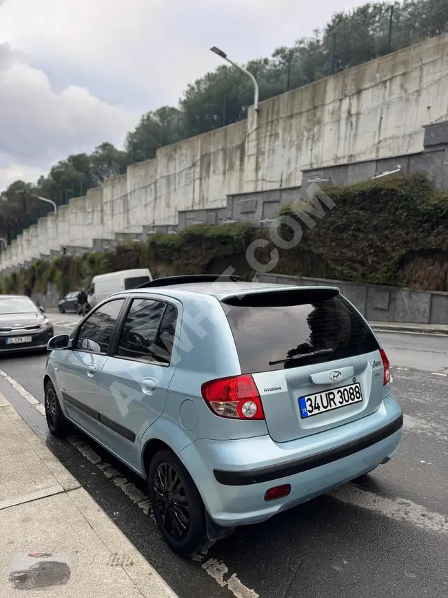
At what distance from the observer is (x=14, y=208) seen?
75.8m

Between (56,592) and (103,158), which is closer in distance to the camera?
(56,592)

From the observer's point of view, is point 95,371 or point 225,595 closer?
point 225,595

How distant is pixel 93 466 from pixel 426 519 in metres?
2.80

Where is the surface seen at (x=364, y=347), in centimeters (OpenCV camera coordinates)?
(99, 34, 296)

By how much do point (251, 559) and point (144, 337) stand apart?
1.59 metres

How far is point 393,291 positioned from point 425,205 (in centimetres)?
289

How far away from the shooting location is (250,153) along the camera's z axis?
76.3ft

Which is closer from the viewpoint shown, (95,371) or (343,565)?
(343,565)

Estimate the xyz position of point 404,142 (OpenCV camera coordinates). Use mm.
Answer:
(7115, -6163, 16531)

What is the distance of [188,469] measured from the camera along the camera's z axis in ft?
7.84

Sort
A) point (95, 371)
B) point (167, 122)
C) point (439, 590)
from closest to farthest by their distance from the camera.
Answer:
1. point (439, 590)
2. point (95, 371)
3. point (167, 122)

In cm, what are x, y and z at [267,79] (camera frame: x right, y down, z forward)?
(274, -1393, 2666)

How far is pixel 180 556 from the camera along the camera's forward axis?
2574 millimetres

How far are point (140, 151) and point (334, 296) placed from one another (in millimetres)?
41083

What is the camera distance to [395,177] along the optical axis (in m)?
14.0

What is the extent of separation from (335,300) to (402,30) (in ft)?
68.7

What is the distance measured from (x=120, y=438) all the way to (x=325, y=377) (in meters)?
1.59

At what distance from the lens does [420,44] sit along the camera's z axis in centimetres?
1584

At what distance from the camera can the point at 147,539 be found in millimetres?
2779

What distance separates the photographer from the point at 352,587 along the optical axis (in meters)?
2.26

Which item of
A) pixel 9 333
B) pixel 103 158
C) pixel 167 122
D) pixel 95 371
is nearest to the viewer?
pixel 95 371

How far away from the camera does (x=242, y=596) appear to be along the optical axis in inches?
88.0
